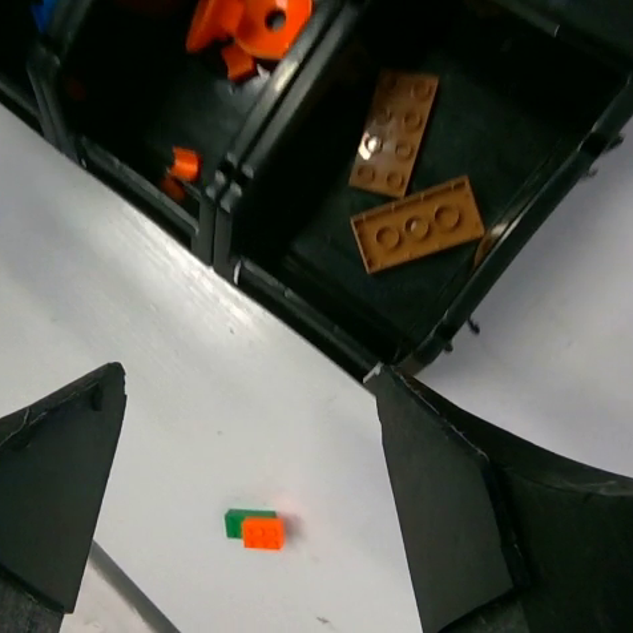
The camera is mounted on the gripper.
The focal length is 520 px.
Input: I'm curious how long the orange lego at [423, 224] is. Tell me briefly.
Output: That's around 6.4cm.
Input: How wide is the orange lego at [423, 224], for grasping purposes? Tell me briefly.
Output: Something like 3.2cm.
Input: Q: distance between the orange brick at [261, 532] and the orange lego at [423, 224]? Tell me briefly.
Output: About 20.6cm.
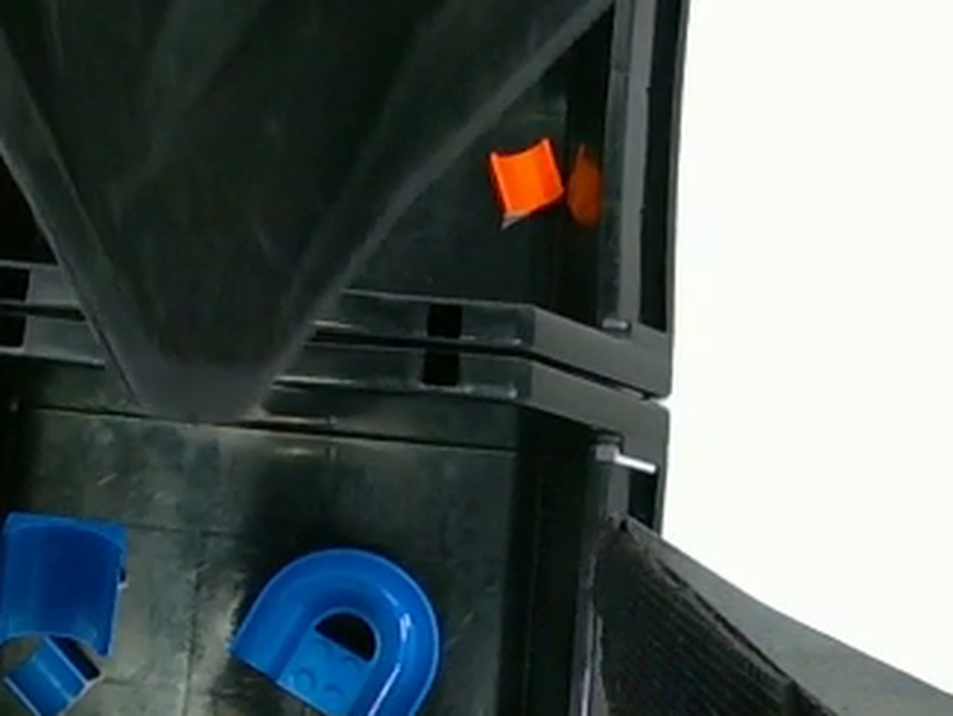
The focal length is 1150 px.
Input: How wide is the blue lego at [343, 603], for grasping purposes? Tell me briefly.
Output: Something like 4.8cm.
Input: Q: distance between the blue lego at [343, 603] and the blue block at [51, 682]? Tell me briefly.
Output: About 7.9cm.
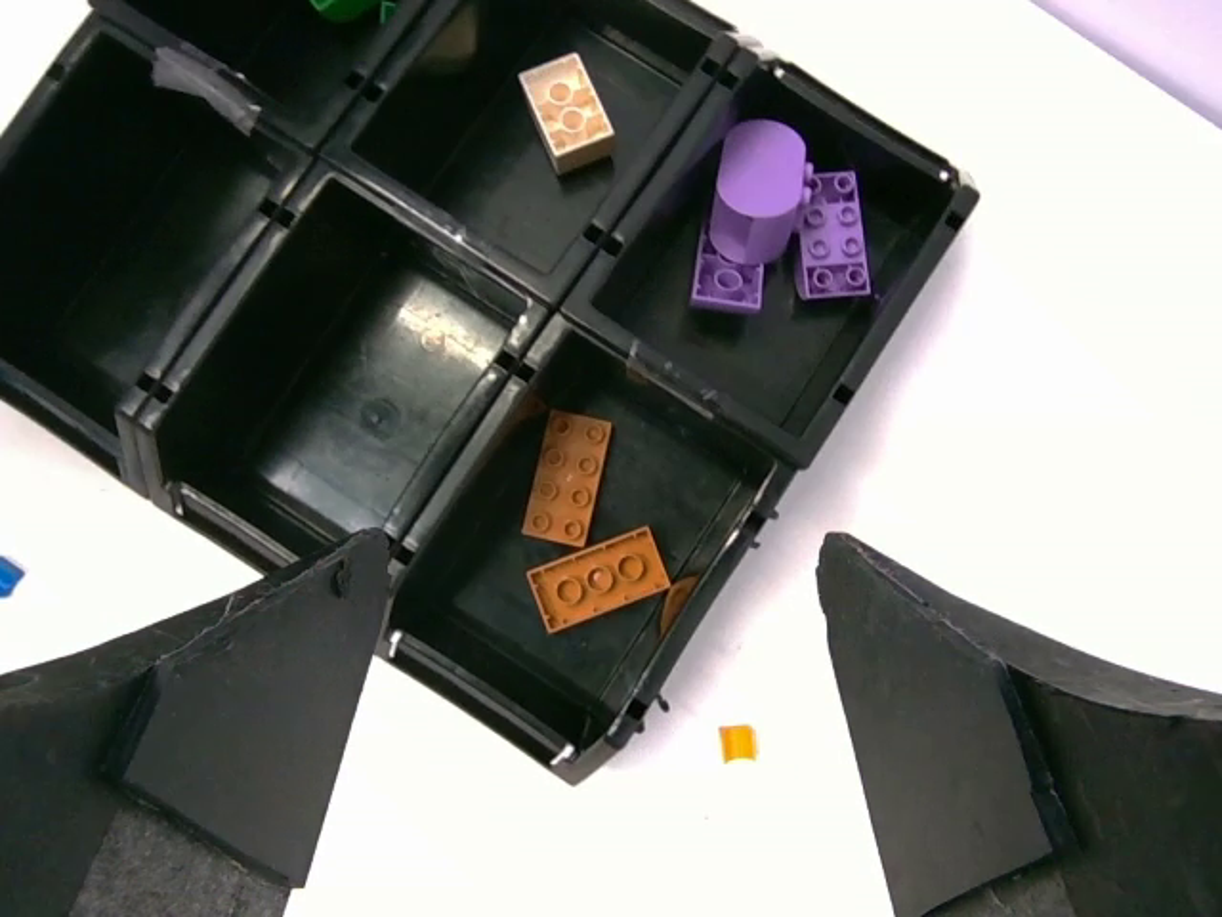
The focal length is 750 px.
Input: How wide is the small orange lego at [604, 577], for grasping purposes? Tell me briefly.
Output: Something like 3.3cm.
